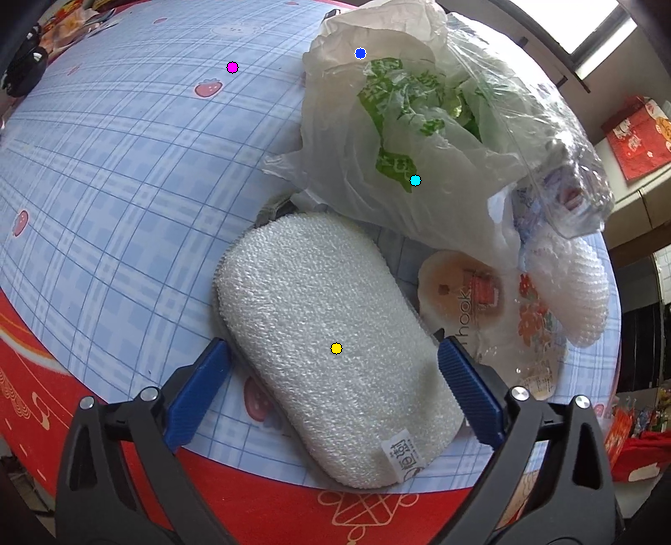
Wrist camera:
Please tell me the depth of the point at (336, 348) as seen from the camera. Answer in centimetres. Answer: Around 9.9cm.
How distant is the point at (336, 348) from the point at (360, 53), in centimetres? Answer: Around 13.9cm.
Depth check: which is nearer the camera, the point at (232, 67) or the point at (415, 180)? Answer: The point at (415, 180).
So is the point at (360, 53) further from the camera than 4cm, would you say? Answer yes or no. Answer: Yes.
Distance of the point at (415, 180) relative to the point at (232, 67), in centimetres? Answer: Around 17.9cm.
